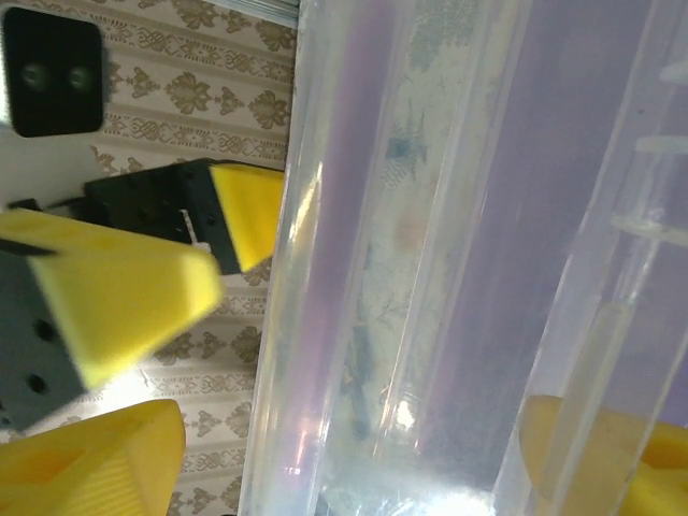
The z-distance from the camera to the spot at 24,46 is 5 in.
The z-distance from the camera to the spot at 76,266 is 4 in.
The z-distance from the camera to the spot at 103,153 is 25 in.
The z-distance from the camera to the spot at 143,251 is 4 in.
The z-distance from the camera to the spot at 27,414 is 4 in.
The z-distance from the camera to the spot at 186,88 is 27 in.
